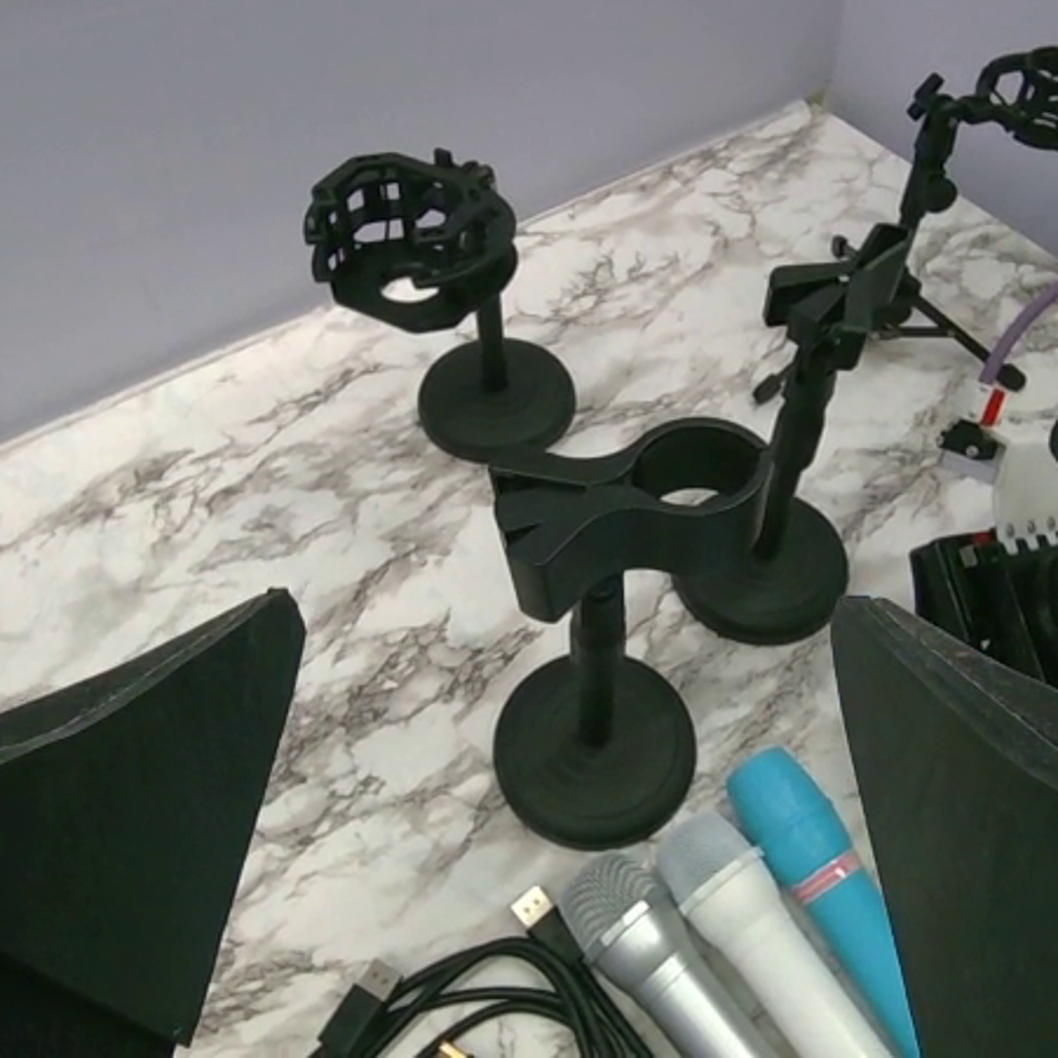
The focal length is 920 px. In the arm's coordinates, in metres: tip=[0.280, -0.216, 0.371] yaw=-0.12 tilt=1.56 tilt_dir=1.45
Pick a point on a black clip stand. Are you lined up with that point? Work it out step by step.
Black clip stand: at (601, 636)
Where the gripper would land if lowered straight down: (572, 1021)
Gap right in the image ≈ 0.009 m
Gap up in the image ≈ 0.118 m
Image right, in the arm's axes = (cos(yaw), sin(yaw)) = (cos(-0.12), sin(-0.12)) = (0.993, -0.120)
Image up, in the arm's axes = (-sin(yaw), cos(yaw)) = (0.120, 0.993)
Move = gap right × image right + gap up × image up = 0.009 × (0.993, -0.120) + 0.118 × (0.120, 0.993) = (0.023, 0.116) m
Target = tip + move = (0.280, -0.216) + (0.023, 0.116) = (0.303, -0.100) m
Length of the move = √(0.023² + 0.116²) = 0.118 m
Lined up (within 0.02 m)? 0.118 ≥ 0.02, so no
